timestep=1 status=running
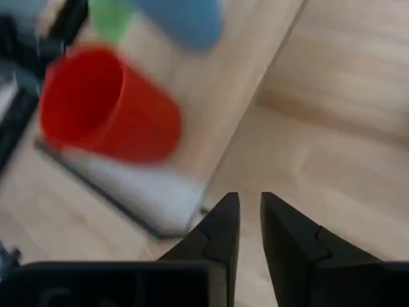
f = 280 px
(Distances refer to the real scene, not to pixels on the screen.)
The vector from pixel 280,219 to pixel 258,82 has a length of 0.191 m.
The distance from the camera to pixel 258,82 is 0.249 m.
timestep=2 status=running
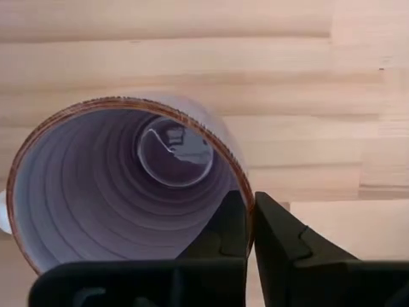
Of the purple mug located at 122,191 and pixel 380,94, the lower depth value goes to the purple mug located at 122,191.
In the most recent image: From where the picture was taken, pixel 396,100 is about 0.172 m away.
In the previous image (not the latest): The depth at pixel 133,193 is 0.281 m.
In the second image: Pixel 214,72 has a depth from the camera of 0.184 m.
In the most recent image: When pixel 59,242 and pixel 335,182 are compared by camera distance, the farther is pixel 335,182.
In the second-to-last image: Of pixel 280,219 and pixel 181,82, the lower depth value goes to pixel 280,219.
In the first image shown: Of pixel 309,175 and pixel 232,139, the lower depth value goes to pixel 232,139.
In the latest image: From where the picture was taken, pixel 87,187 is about 0.130 m away.
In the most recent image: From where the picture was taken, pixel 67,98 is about 0.202 m away.
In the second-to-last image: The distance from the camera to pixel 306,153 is 0.361 m.
